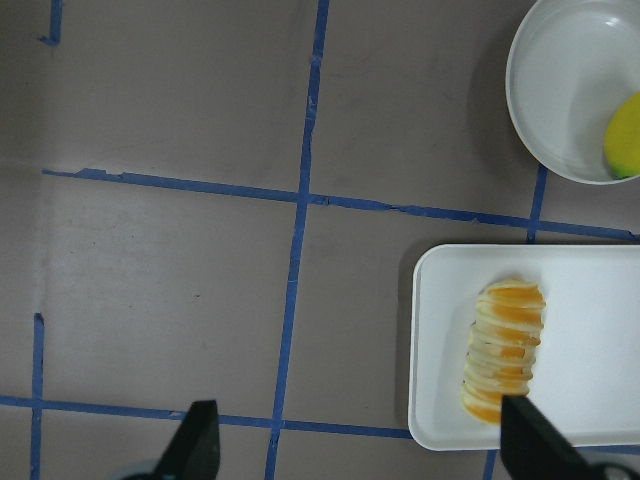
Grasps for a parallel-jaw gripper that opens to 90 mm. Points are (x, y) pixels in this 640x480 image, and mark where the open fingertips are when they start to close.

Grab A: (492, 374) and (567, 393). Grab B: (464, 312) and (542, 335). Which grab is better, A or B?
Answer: B

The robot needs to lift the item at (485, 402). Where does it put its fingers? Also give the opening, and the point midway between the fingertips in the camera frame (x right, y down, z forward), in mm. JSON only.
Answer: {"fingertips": [[456, 341], [537, 351]], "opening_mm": 86, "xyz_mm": [179, 108, 473]}

